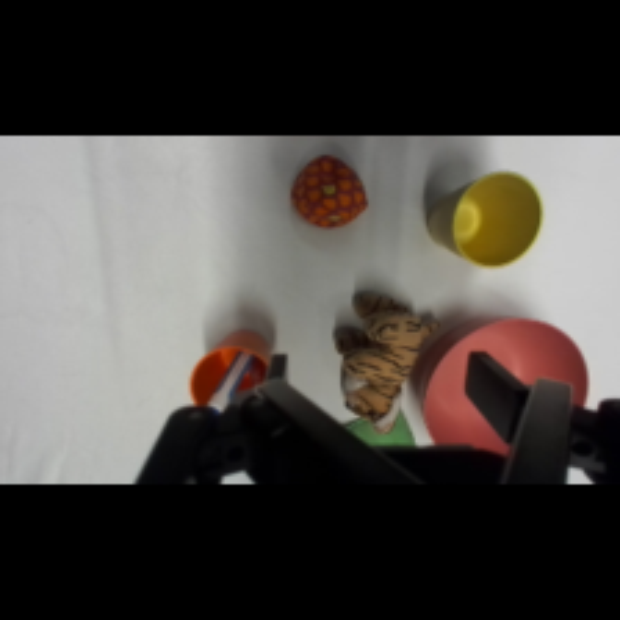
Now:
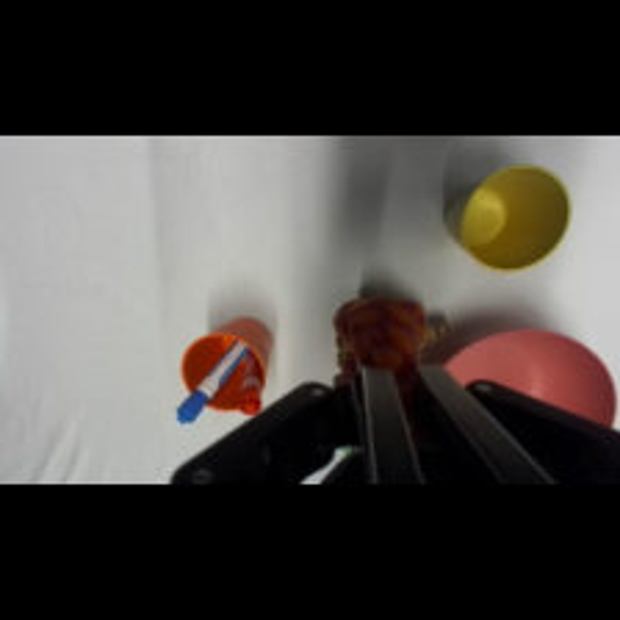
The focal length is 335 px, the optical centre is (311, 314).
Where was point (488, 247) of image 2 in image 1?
[469, 247]
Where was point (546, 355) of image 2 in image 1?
[526, 341]
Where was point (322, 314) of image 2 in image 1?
[319, 321]
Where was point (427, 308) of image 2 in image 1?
[417, 308]
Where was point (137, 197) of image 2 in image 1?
[124, 218]
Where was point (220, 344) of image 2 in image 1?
[225, 359]
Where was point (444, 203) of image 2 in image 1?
[426, 209]
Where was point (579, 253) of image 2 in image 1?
[545, 247]
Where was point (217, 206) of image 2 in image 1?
[209, 222]
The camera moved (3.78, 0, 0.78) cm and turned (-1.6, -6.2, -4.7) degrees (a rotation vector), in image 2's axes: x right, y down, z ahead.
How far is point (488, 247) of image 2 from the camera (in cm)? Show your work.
In image 1: (469, 247)
Lens distortion: small
Without the rotation = (469, 247) rotated by (1.6, 6.2, 4.7) degrees = (523, 248)
Shift in x = 523 - 488 = 35 px
Pixels from centre = 523 - 311 = 212 px
Depth = (focal length * move right - pixels from centre * move ahead) / shift = (335 * 3.78 - 212 * 0.78) / 35 = (1266.3 - 165.36) / 35 = 1100.94 / 35 = 31.5 cm
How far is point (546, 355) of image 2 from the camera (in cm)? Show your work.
In image 1: (526, 341)
Lens distortion: small
Without the rotation = (526, 341) rotated by (1.6, 6.2, 4.7) degrees = (578, 354)
Shift in x = 578 - 546 = 32 px
Pixels from centre = 578 - 311 = 267 px
Depth = (focal length * move right - pixels from centre * move ahead) / shift = (335 * 3.78 - 267 * 0.78) / 32 = (1266.3 - 208.26) / 32 = 1058.04 / 32 = 33.1 cm
